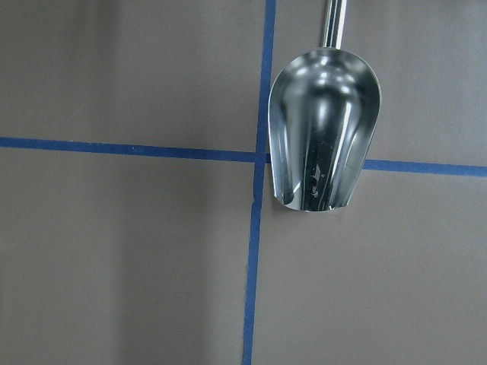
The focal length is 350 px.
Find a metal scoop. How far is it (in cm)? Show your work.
Position in the image: (323, 141)
Edge pixels: (270, 98), (378, 112)
Size in pixels = sqrt((378 - 270)^2 + (112 - 98)^2) = 109 px
Real size: about 9.6 cm
Distance from the camera = focal length * real size / size in pixels = 350 * 9.6 / 109 = 30.8 cm
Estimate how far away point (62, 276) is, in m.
0.353
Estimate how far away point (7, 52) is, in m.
0.353
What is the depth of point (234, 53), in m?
0.348
